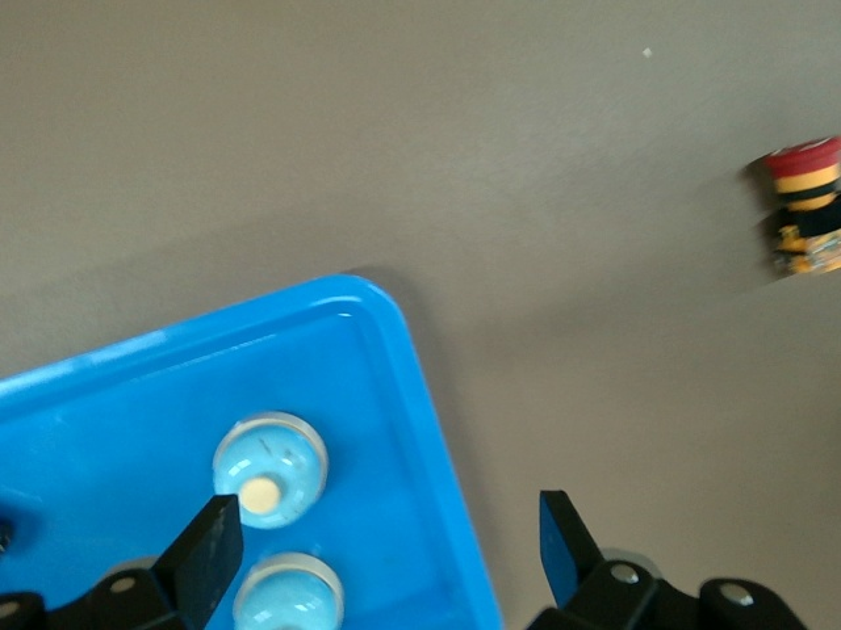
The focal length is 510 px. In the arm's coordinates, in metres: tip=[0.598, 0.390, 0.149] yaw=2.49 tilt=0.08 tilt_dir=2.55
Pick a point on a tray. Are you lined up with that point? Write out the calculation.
Tray: pixel (396, 381)
Going straight down, the gripper lands at: (384, 388)
Error right in the image ≈ 0.006 m
Error up in the image ≈ 0.010 m
Image right, in the arm's axes = (cos(yaw), sin(yaw)) = (cos(2.49), sin(2.49)) = (-0.795, 0.606)
Image up, in the arm's axes = (-sin(yaw), cos(yaw)) = (-0.606, -0.795)
Move = error right × image right + error up × image up = 0.006 × (-0.795, 0.606) + 0.010 × (-0.606, -0.795) = (-0.011, -0.004) m
New position = tip + move = (0.598, 0.390) + (-0.011, -0.004) = (0.587, 0.386) m
Length of the move = √((-0.011)² + (-0.004)²) = 0.012 m
Lined up (within 0.02 m)? 0.012 < 0.02, so yes
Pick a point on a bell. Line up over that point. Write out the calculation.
Bell: pixel (270, 467)
Going straight down, the gripper lands at: (384, 388)
Error right in the image ≈ -0.064 m
Error up in the image ≈ -0.034 m
Image right, in the arm's axes = (cos(yaw), sin(yaw)) = (cos(2.49), sin(2.49)) = (-0.795, 0.606)
Image up, in the arm's axes = (-sin(yaw), cos(yaw)) = (-0.606, -0.795)
Move = error right × image right + error up × image up = -0.064 × (-0.795, 0.606) + (-0.034) × (-0.606, -0.795) = (0.071, -0.012) m
New position = tip + move = (0.598, 0.390) + (0.071, -0.012) = (0.669, 0.378) m
Length of the move = √(0.071² + (-0.012)²) = 0.072 m
Lined up before the move (within 0.02 m)? 0.072 ≥ 0.02, so no
